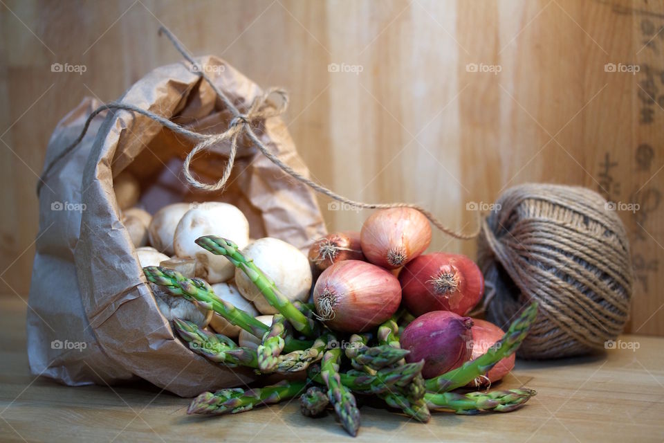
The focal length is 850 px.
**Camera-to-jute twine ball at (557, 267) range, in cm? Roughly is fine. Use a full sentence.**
The camera depth at the jute twine ball at (557, 267) is 58 centimeters.

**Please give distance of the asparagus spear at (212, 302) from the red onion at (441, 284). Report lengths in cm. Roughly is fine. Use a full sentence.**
As the crow flies, the asparagus spear at (212, 302) to the red onion at (441, 284) is 15 centimeters.

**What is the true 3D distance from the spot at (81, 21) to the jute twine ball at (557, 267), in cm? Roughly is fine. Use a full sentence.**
distance from the spot at (81, 21) to the jute twine ball at (557, 267) is roughly 47 centimeters

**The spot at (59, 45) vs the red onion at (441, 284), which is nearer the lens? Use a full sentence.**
Depth-wise, of the spot at (59, 45) and the red onion at (441, 284), the nearer is the red onion at (441, 284).

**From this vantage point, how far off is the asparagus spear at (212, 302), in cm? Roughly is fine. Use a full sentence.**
Relative to the camera, the asparagus spear at (212, 302) sits at a depth of 53 centimeters.

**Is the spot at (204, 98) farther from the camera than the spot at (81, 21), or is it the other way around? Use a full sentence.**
Of the spot at (204, 98) and the spot at (81, 21), the one with the larger depth is the spot at (81, 21).

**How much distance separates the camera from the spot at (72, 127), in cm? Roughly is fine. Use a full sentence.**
From the lens, the spot at (72, 127) is about 62 centimeters away.

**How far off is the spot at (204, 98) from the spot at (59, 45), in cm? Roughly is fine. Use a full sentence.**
The spot at (59, 45) and the spot at (204, 98) are 23 centimeters apart.

